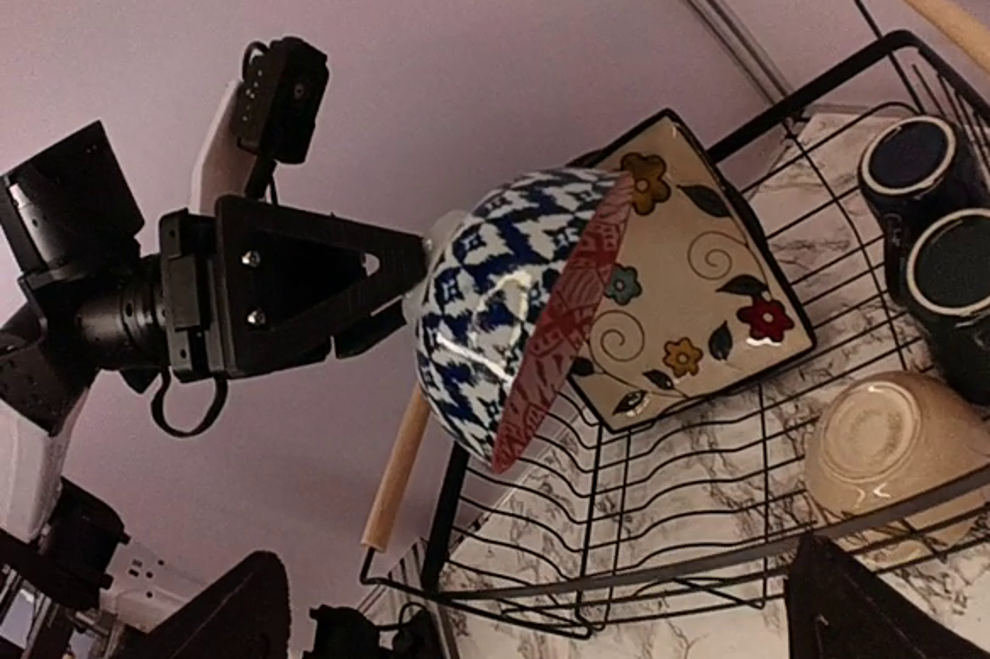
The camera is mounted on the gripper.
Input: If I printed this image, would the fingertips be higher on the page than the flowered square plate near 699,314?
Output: no
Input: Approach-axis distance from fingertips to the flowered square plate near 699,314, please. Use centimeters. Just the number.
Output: 33.4
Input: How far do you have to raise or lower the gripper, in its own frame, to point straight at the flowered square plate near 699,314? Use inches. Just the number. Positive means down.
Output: +4.9
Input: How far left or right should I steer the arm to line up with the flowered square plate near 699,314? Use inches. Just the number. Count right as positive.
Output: +5.3
